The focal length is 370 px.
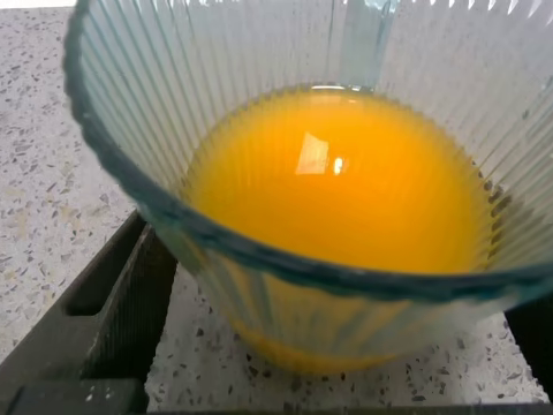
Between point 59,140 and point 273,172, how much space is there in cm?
12.4

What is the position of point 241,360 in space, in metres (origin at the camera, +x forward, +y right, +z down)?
(0.130, -0.012, 0.053)

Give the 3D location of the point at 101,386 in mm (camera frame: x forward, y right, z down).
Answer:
(62, -28, 29)

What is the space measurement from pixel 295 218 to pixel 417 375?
0.228ft

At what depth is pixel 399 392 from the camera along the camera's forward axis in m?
0.123

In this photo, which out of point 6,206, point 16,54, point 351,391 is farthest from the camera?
point 16,54

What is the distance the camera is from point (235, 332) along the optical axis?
13.5cm

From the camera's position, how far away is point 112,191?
169 millimetres

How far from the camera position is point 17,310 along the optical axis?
14.3 centimetres

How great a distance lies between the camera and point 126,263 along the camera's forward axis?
87mm

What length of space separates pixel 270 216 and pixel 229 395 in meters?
0.062

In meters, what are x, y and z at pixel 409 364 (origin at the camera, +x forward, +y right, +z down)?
(0.127, 0.047, 0.055)

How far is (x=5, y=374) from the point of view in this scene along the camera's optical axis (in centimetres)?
6.5

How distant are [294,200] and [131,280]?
0.056 m

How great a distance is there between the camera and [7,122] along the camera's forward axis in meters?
0.193

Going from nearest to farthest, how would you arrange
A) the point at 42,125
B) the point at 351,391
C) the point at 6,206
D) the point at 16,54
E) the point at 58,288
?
the point at 351,391
the point at 58,288
the point at 6,206
the point at 42,125
the point at 16,54

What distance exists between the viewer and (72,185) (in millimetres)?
172

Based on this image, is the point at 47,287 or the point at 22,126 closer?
the point at 47,287

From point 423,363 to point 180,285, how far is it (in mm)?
93

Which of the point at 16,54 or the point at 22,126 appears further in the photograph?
the point at 16,54

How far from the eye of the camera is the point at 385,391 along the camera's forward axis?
0.405ft

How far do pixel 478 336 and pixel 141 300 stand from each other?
117 mm

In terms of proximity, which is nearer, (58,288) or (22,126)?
(58,288)
